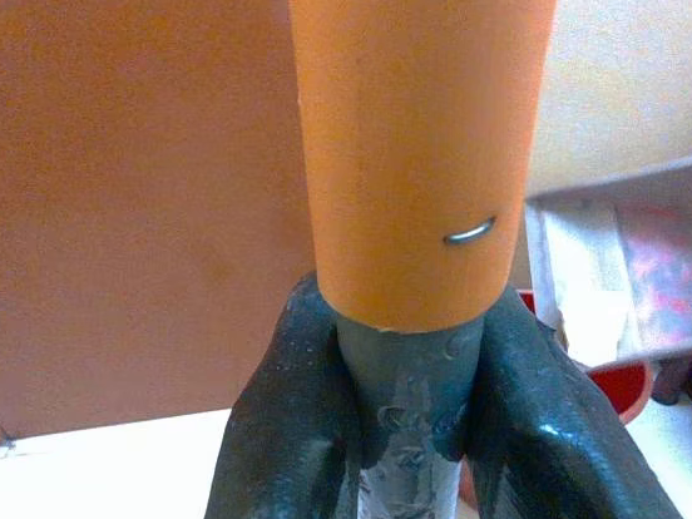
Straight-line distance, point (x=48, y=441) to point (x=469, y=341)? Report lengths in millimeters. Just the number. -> 1115
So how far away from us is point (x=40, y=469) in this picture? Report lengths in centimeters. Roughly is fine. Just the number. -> 92
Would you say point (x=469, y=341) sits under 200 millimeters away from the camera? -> yes
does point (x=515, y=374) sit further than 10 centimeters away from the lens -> no
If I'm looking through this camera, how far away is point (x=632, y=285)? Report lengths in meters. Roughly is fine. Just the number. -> 0.69
